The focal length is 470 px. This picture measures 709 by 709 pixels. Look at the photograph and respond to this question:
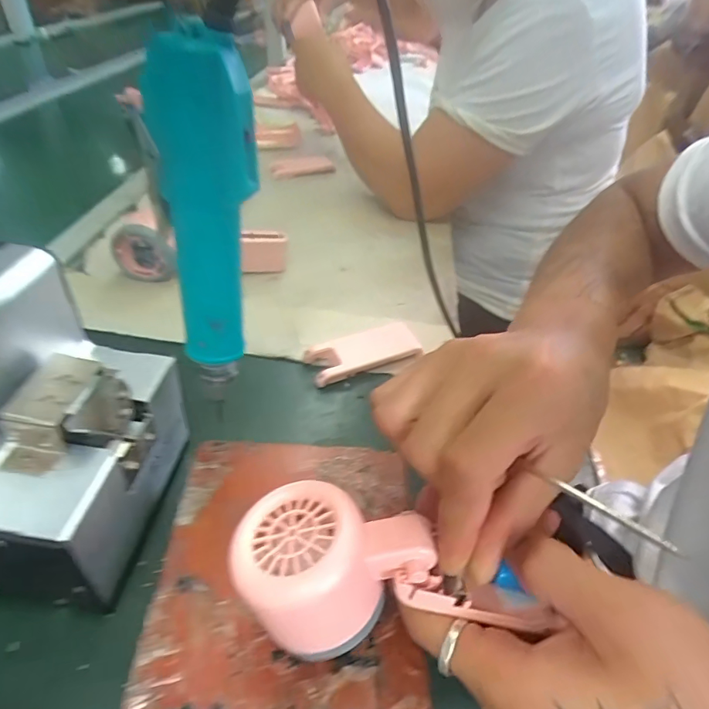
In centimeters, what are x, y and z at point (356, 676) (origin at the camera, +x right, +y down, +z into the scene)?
(0.1, 14.5, 21.2)

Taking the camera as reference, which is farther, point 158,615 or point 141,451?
point 141,451

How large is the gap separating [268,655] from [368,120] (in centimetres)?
68.3

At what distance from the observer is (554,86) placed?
51.1 cm

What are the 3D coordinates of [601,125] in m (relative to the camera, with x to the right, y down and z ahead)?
(0.302, -0.280, 0.576)

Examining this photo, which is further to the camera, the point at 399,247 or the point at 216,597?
the point at 399,247

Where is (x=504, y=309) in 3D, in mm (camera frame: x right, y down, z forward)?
(235, -71, 736)

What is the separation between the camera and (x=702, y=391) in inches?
48.54

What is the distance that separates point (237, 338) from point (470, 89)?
17.29 inches

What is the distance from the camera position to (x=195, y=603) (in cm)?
22.6

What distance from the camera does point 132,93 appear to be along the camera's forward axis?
79.2 cm

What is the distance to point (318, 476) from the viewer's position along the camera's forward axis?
287 millimetres

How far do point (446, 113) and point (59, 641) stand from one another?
59.0cm

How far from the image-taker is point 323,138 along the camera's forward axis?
0.881 meters

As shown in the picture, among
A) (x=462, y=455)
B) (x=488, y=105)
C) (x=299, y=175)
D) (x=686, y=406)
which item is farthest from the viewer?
(x=686, y=406)

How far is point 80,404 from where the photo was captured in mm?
234

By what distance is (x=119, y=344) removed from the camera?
41.4 cm

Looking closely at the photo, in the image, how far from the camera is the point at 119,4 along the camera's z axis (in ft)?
6.404

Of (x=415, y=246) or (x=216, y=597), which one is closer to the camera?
(x=216, y=597)

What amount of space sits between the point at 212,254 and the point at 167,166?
48 mm

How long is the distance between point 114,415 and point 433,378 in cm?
17.0

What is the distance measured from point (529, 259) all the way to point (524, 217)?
6.5 centimetres

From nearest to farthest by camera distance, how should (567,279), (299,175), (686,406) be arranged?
(567,279)
(299,175)
(686,406)
